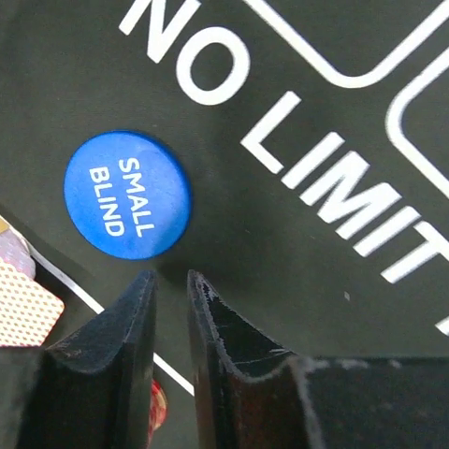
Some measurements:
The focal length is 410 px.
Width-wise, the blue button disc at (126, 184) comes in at 48 millimetres.
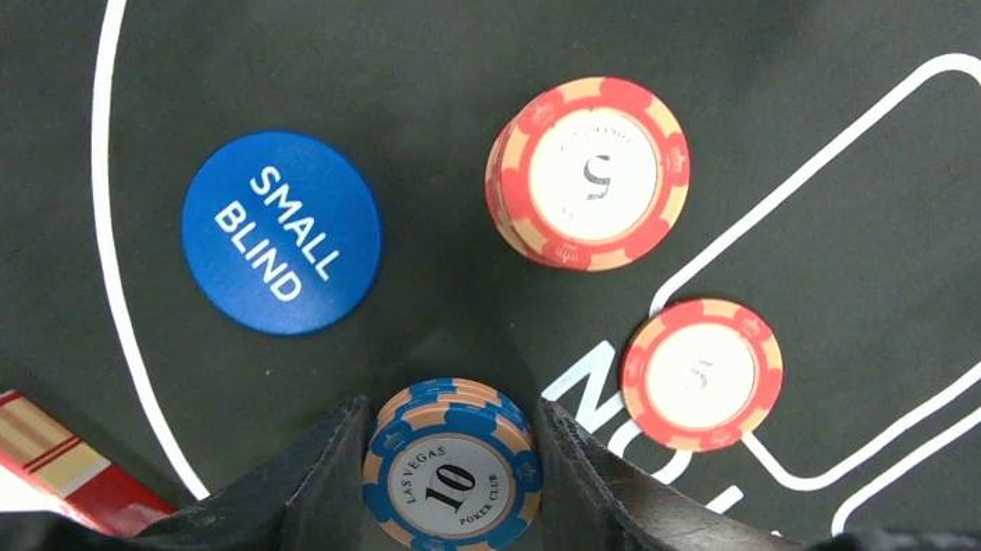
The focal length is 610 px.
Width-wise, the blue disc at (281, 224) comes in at 48 millimetres.
